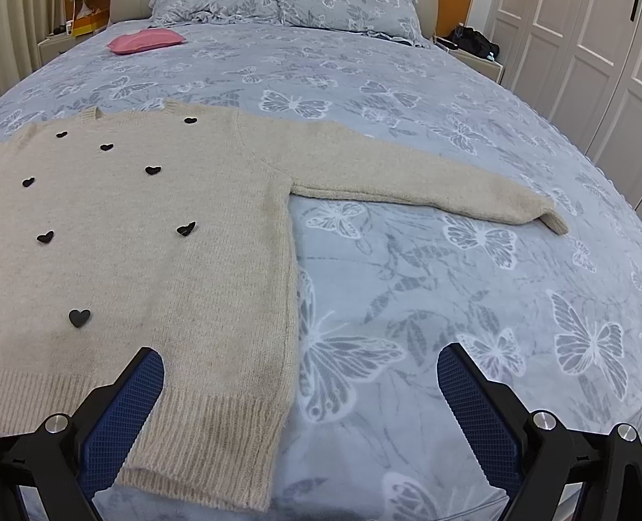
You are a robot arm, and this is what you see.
Is the spot at <340, 3> more remote from the camera than the spot at <31, 305>? Return a boolean.
=> True
Is the spot at <349, 287> more remote from the camera than the spot at <149, 463>? Return a boolean.
=> True
Is the spot at <577, 272> more remote from the camera than the spot at <124, 199>? Return a boolean.
=> True
What's the depth to the spot at <401, 35>? I need it in centimeters. Write numbers in words.
=> One hundred twenty-four centimetres.
Measure the straight-line distance from the spot at <401, 35> to the spot at <149, 463>. I need it in centimeters. Write numbers in words.
=> One hundred sixty-two centimetres.
The spot at <340, 3> to the spot at <31, 305>, how far? I need it in centimeters. Write numbers in words.
=> One hundred fifty-three centimetres.
What is the direct line distance between the spot at <349, 287> and the spot at <577, 272>? I need it in centimeters. Write numbers in words.
=> Thirty-three centimetres.
